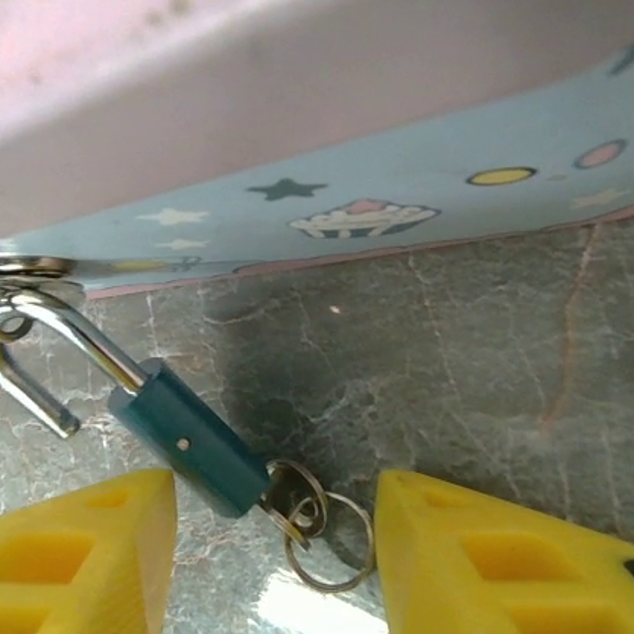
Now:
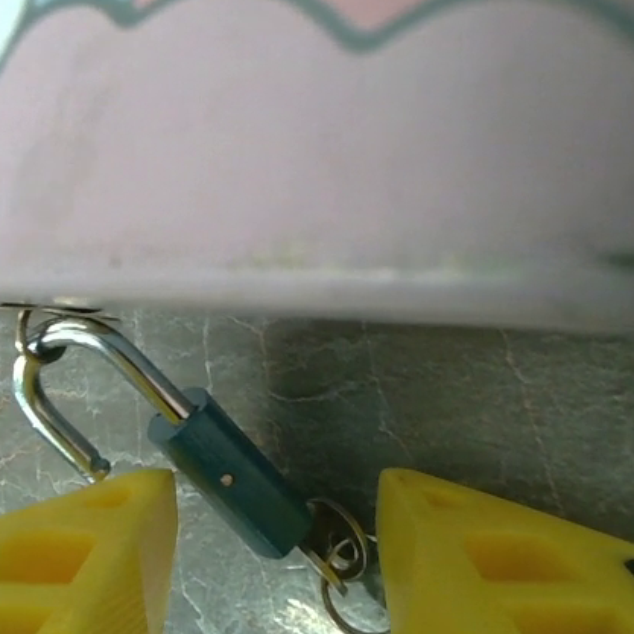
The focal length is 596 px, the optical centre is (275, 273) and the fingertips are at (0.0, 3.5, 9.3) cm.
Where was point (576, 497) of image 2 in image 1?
[469, 381]
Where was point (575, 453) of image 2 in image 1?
[467, 342]
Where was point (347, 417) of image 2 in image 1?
[273, 333]
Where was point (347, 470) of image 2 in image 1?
[273, 381]
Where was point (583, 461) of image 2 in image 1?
[474, 347]
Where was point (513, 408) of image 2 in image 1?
[415, 307]
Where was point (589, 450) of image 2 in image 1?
[479, 337]
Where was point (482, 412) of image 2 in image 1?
[389, 314]
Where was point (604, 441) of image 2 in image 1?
[492, 328]
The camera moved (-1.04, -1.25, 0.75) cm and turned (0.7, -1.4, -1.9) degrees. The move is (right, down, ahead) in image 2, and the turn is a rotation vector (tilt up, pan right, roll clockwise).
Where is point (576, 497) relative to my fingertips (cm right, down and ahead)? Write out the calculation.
Same point in image 1: (469, 381)
Lens distortion: small
Corrected for the turn = (469, 381) rotated by (-0.7, 1.4, 1.9) degrees = (482, 396)
Shift in y = 396 - 497 = -101 px
Pixels from centre = 396 - 273 = 123 px
Depth = (focal length * move down - pixels from centre * move ahead) / shift = (596 * (-1.25) - 123 * 0.75) / (-101) = (-745 - 92.25) / (-101) = -837.25 / (-101) = 8.3 cm
Right of the camera = (x - centre x) * depth / focal length = (576 - 275) * 8.3 / 596 = 4.2 cm
Down from the camera = (y - centre y) * depth / focal length = (497 - 273) * 8.3 / 596 = 3.1 cm
From the fingertips = (right, down, depth) - fingertips = (4.2, 3.1, 8.3) - (0.0, 3.5, 9.3) = (4.2, -0.4, -1.0) cm
Is that point where the fingertips would close? maybe
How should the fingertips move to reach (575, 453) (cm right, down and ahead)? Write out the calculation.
Same point in image 1: (467, 342)
Lens distortion: small
Corrected for the turn = (467, 342) rotated by (-0.7, 1.4, 1.9) degrees = (481, 357)
Shift in y = 357 - 453 = -96 px
Pixels from centre = 357 - 273 = 84 px
Depth = (focal length * move down - pixels from centre * move ahead) / shift = (596 * (-1.25) - 84 * 0.75) / (-96) = (-745 - 63) / (-96) = -808 / (-96) = 8.4 cm
Right of the camera = (x - centre x) * depth / focal length = (575 - 275) * 8.4 / 596 = 4.2 cm
Down from the camera = (y - centre y) * depth / focal length = (453 - 273) * 8.4 / 596 = 2.5 cm
From the fingertips = (right, down, depth) - fingertips = (4.2, 2.5, 8.4) - (0.0, 3.5, 9.3) = (4.2, -1.0, -0.9) cm
Is that point where the fingertips would close? maybe
